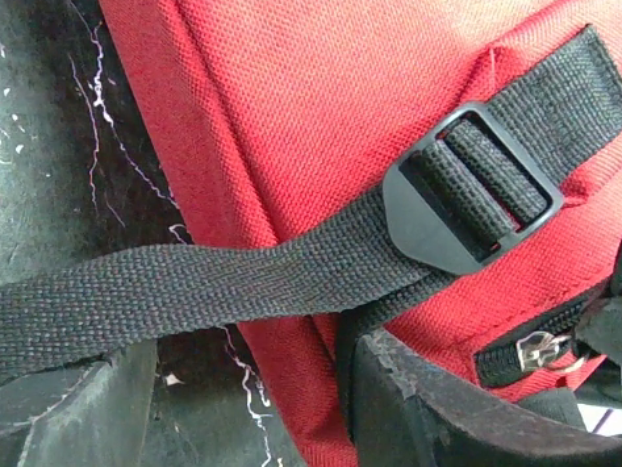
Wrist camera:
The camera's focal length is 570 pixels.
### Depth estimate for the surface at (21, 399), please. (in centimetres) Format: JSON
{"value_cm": 8.0}

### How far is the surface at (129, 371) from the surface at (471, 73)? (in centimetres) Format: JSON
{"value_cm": 10.6}

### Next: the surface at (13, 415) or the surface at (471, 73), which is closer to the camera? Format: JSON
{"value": "surface at (13, 415)"}

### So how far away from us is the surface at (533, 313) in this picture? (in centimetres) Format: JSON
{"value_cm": 15.4}

